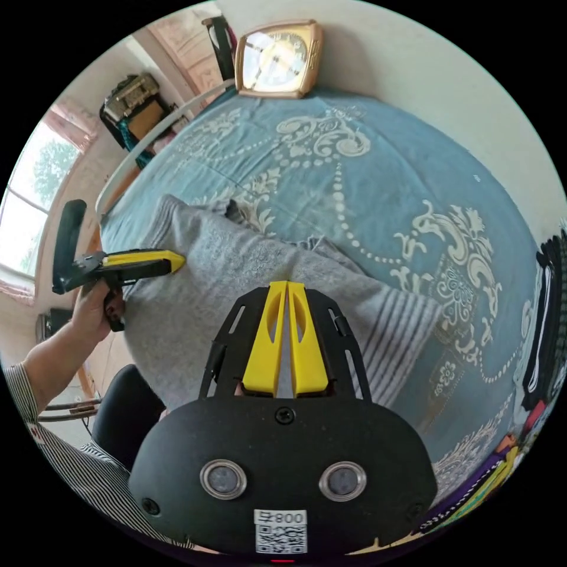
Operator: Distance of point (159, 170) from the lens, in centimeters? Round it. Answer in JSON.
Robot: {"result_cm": 37}
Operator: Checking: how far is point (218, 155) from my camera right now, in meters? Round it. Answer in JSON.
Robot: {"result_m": 0.31}
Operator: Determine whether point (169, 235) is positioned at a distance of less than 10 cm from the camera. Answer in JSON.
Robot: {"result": false}
